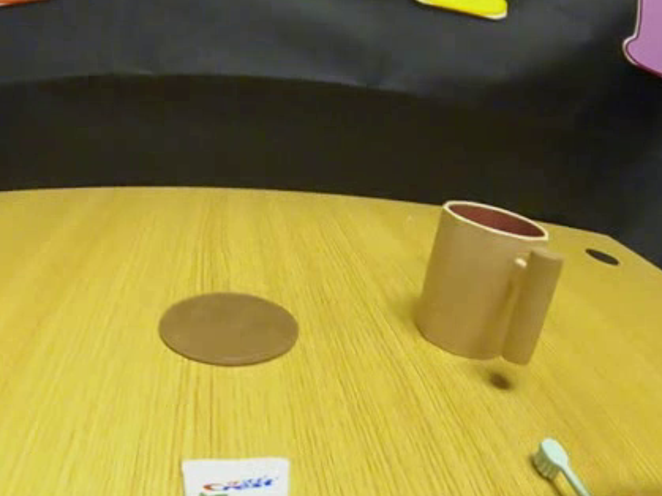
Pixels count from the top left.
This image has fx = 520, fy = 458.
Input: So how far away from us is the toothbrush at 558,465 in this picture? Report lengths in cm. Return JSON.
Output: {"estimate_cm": 21.3}
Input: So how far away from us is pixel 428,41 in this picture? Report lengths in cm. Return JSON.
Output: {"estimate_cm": 62.7}
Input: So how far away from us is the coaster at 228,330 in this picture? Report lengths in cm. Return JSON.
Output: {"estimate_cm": 30.7}
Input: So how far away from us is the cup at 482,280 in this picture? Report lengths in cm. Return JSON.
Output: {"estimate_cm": 29.3}
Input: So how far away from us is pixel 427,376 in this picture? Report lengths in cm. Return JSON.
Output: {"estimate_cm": 28.9}
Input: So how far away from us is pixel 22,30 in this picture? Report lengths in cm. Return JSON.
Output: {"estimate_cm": 50.2}
